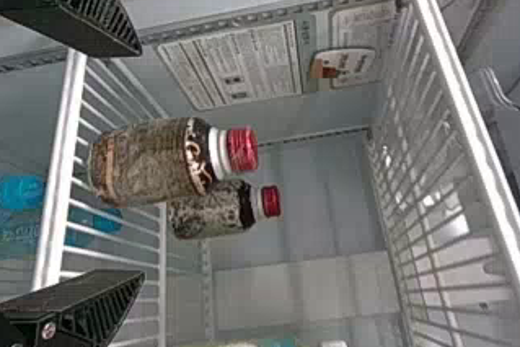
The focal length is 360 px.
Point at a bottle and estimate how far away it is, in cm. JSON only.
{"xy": [219, 214], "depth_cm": 39.7}
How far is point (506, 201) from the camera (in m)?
0.198
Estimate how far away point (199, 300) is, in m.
0.512
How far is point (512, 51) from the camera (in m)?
0.414
